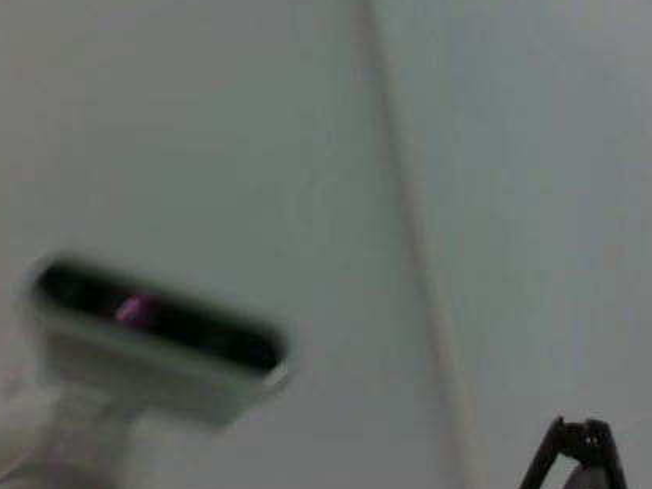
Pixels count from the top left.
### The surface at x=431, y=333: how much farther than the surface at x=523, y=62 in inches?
7 inches

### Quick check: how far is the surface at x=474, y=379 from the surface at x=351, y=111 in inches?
10 inches

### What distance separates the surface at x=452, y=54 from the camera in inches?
31 inches

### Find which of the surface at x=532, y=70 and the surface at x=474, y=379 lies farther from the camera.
The surface at x=474, y=379

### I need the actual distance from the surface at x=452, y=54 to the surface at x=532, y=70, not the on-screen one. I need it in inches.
4 inches

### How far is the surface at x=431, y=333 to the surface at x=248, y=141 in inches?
9 inches

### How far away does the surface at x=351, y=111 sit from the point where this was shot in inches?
34 inches

